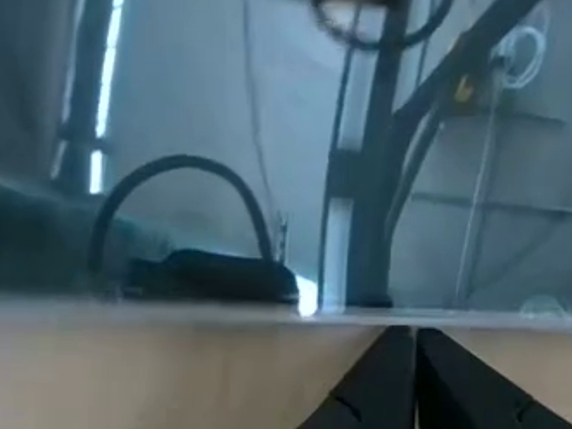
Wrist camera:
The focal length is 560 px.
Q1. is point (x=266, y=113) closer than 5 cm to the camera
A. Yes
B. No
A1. B.

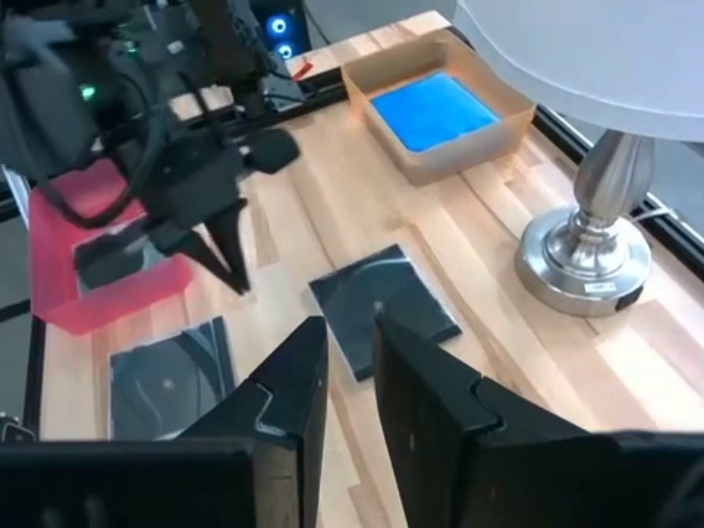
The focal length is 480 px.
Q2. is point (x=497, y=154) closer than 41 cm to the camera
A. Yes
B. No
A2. B.

